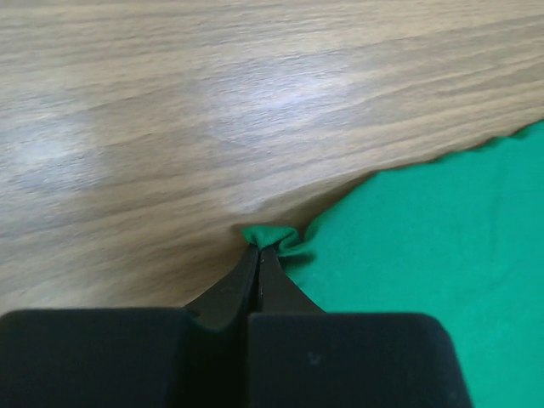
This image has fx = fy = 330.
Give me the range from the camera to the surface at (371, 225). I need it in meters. Roughly 0.17 m from the viewpoint.
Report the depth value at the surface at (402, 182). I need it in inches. Its depth is about 7 in.
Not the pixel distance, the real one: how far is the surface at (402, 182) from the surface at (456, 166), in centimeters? It's about 4 cm.
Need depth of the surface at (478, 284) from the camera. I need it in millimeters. Roughly 225 mm.
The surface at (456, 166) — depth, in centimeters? Depth: 19 cm.
